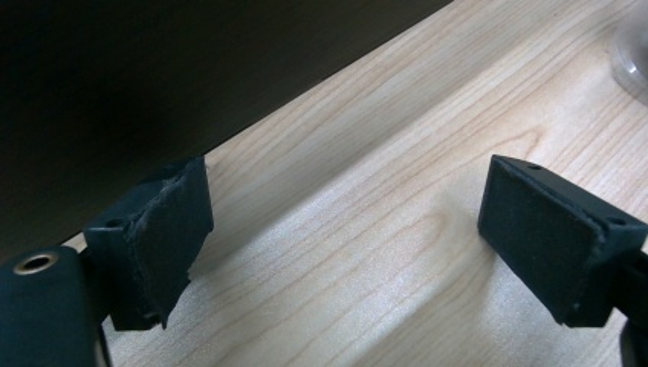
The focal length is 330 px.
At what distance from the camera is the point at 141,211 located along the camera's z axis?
6.4 cm

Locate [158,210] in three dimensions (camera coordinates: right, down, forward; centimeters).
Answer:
(-3.4, 0.5, 6.8)

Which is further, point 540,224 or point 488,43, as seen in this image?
point 488,43

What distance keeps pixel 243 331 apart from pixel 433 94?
10.0 cm

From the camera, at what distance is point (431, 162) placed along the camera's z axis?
11.0 centimetres

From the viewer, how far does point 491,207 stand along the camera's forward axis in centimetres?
8.7

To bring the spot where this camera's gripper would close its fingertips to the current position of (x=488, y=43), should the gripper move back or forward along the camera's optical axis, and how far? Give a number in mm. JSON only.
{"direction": "forward", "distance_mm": 20}

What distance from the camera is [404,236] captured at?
0.100m

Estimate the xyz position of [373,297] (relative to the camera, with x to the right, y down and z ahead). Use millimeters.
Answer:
(14, 32, 93)

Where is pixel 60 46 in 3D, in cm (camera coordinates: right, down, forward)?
(-4.7, -2.4, 5.8)

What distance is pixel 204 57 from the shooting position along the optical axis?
0.080m

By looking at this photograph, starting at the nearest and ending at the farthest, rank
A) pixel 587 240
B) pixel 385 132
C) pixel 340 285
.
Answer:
pixel 587 240, pixel 340 285, pixel 385 132

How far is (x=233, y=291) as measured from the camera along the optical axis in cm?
9.3

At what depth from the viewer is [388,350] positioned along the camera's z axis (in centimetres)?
8.7

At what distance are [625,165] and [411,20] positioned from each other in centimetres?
9.0

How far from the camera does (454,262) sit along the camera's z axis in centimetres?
9.7

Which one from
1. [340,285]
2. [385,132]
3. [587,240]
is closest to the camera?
[587,240]

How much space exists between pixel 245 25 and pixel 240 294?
71 millimetres

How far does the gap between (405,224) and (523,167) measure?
35 millimetres

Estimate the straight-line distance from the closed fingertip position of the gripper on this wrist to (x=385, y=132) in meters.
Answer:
0.023

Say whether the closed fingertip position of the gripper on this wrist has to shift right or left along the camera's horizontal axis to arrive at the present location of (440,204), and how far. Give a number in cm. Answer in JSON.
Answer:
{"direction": "right", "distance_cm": 2.7}

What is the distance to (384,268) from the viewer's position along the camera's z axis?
0.096 meters

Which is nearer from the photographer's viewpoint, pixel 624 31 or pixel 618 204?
pixel 618 204

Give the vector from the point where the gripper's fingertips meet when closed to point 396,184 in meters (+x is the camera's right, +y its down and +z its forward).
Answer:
(0.013, -0.002, -0.005)

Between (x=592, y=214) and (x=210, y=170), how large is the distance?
99 millimetres

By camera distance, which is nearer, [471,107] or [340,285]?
[340,285]
